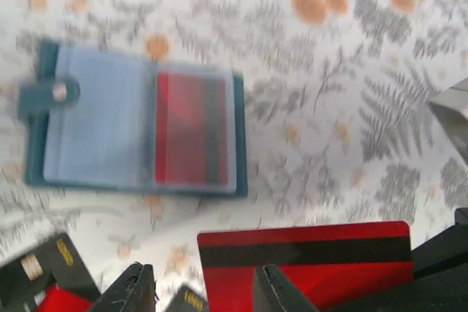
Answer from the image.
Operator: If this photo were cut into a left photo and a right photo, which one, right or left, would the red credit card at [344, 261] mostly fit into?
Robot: right
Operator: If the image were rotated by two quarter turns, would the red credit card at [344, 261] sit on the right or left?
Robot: left
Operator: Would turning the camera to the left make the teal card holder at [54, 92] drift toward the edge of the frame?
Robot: no
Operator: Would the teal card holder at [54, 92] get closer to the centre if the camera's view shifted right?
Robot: no
